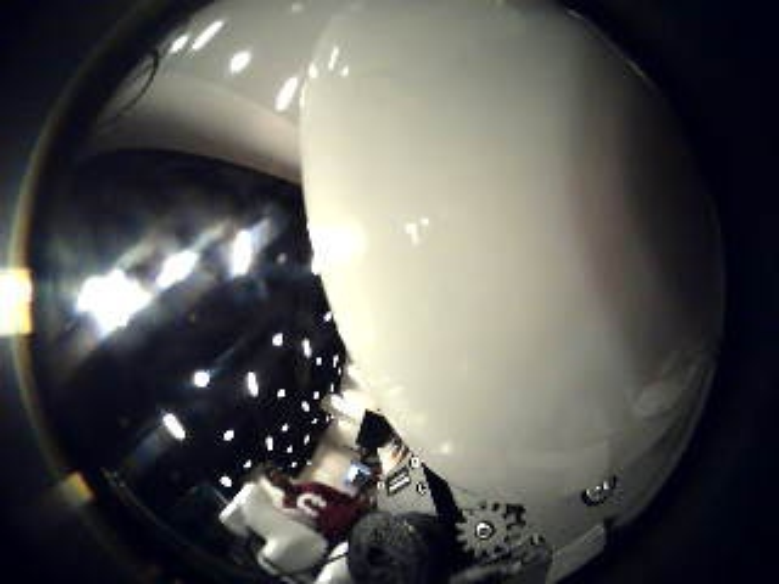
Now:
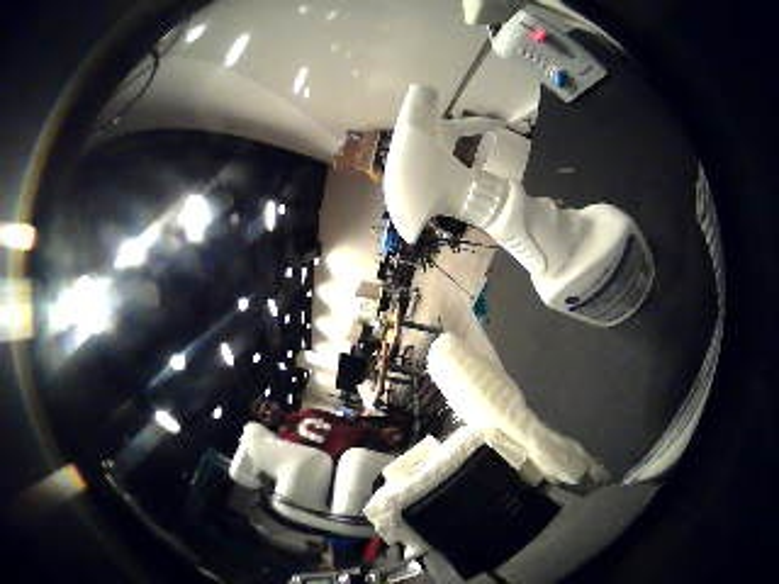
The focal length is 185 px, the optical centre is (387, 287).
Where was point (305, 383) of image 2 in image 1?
[325, 427]
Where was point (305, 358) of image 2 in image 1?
[330, 403]
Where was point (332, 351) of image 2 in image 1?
[359, 402]
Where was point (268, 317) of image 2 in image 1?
[301, 355]
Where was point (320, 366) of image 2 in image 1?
[344, 413]
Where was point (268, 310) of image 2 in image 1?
[302, 349]
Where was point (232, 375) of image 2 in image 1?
[252, 404]
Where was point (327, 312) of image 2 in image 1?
[360, 360]
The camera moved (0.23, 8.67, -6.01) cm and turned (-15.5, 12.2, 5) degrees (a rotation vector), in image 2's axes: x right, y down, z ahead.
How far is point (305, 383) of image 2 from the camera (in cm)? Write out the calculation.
In image 1: (325, 427)
Lens distortion: too large to triangulate
Depth ~ 680.8 cm
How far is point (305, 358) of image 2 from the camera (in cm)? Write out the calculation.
In image 1: (330, 403)
Lens distortion: too large to triangulate
Depth ~ 669.2 cm
